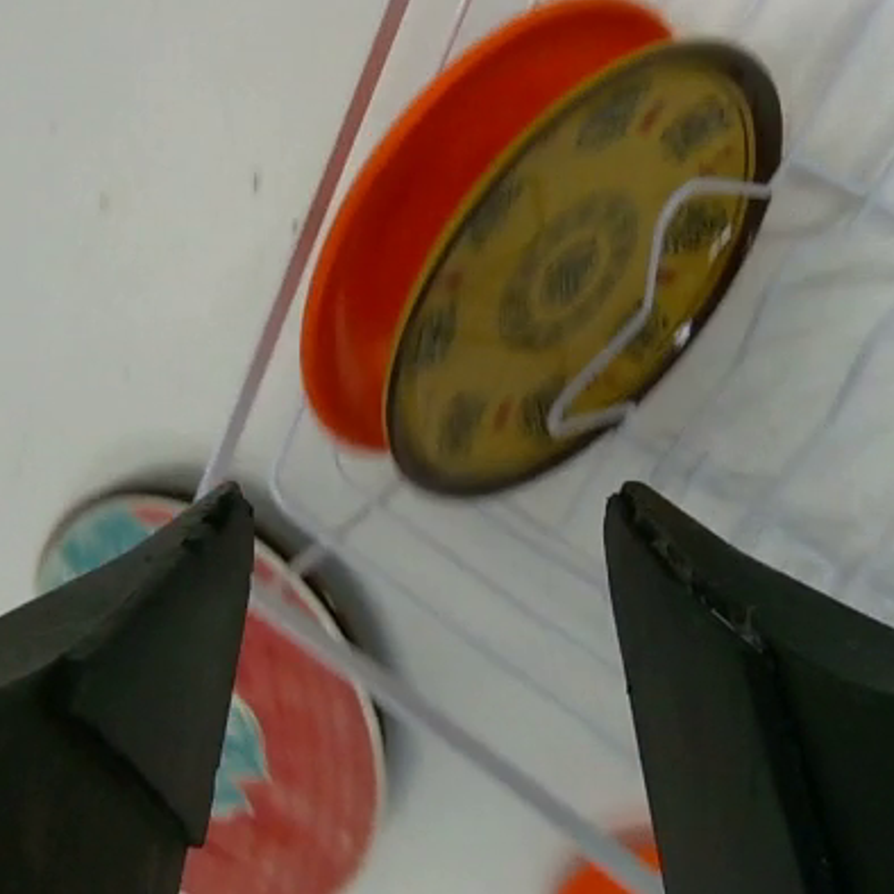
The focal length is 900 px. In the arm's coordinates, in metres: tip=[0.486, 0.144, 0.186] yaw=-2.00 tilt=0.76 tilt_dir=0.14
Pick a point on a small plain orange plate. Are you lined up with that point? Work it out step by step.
Small plain orange plate: pixel (459, 125)
Spot straight below the gripper: (663, 324)
Offset right in the image ~ -0.026 m
Offset up in the image ~ 0.063 m
Image right, in the arm's axes = (cos(yaw), sin(yaw)) = (cos(-2.00), sin(-2.00)) = (-0.416, -0.909)
Image up, in the arm's axes = (-sin(yaw), cos(yaw)) = (0.909, -0.416)
Move = offset right * image right + offset up * image up = -0.026 * (-0.416, -0.909) + 0.063 * (0.909, -0.416) = (0.068, -0.003) m
Target = tip + move = (0.486, 0.144) + (0.068, -0.003) = (0.554, 0.141) m
Distance to move = sqrt(0.068**2 + (-0.003)**2) = 0.068 m
Lined up (within 0.02 m)? 0.068 >= 0.02, so no
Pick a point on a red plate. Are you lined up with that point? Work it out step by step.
Red plate: pixel (298, 783)
Spot straight below the gripper: (663, 324)
Offset right in the image ~ -0.161 m
Offset up in the image ~ -0.233 m
Image right, in the arm's axes = (cos(yaw), sin(yaw)) = (cos(-2.00), sin(-2.00)) = (-0.416, -0.909)
Image up, in the arm's axes = (-sin(yaw), cos(yaw)) = (0.909, -0.416)
Move = offset right * image right + offset up * image up = -0.161 * (-0.416, -0.909) + (-0.233) * (0.909, -0.416) = (-0.145, 0.243) m
Target = tip + move = (0.486, 0.144) + (-0.145, 0.243) = (0.341, 0.387) m
Distance to move = sqrt((-0.145)**2 + 0.243**2) = 0.283 m
Lined up (within 0.02 m)? 0.283 >= 0.02, so no
